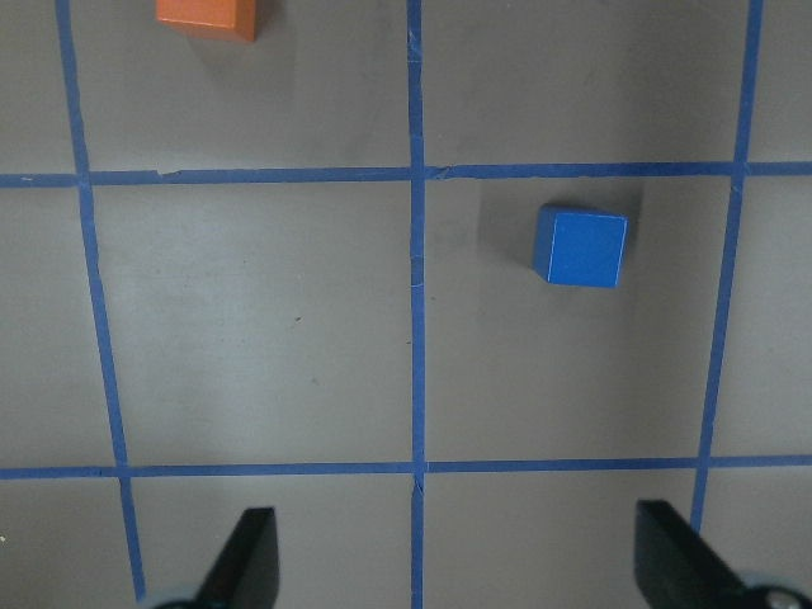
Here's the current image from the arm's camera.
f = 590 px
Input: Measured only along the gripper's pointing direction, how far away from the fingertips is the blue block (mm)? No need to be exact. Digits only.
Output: 248
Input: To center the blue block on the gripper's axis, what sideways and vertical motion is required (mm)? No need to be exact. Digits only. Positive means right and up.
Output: 102, 73
